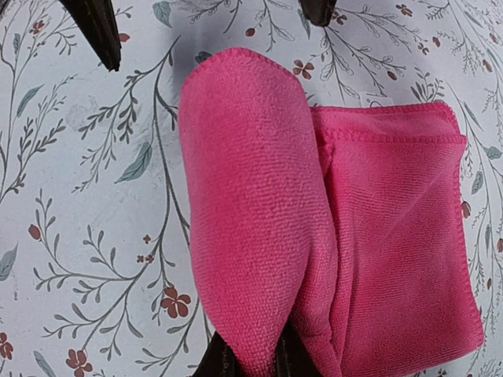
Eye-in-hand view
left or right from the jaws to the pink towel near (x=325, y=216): Right
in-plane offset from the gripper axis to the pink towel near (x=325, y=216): 22 mm right / 43 mm up
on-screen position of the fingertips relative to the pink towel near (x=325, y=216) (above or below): Below
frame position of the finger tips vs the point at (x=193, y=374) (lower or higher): Higher
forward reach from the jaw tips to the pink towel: 1 centimeter
